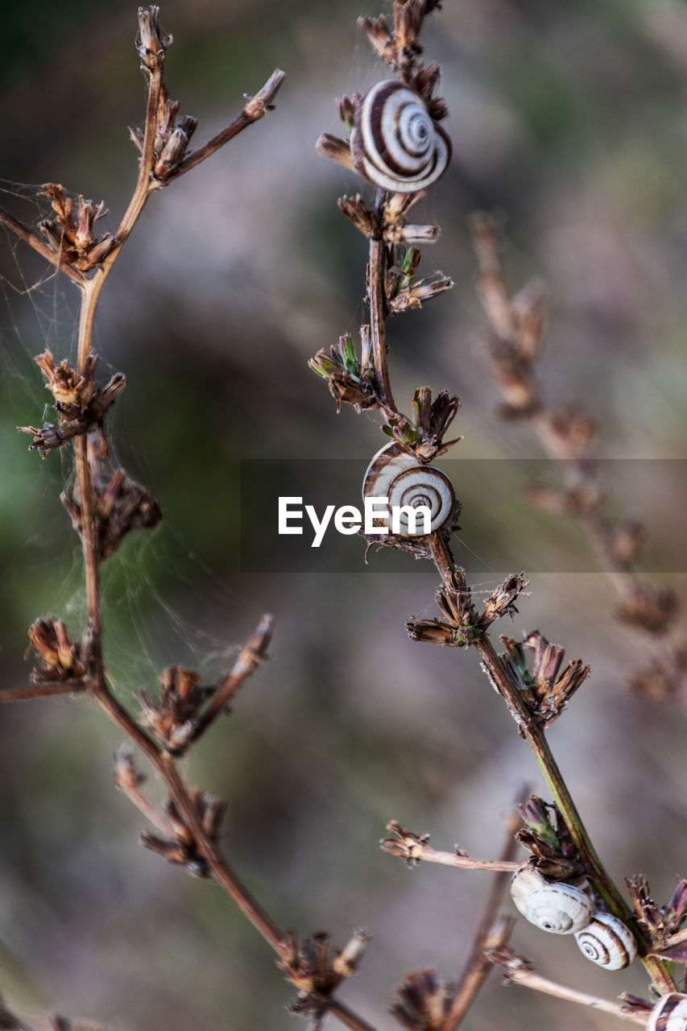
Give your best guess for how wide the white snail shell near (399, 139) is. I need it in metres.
0.013

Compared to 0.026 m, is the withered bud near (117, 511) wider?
No.

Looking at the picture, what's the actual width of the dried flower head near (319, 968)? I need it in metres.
0.010

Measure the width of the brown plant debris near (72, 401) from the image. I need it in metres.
0.012

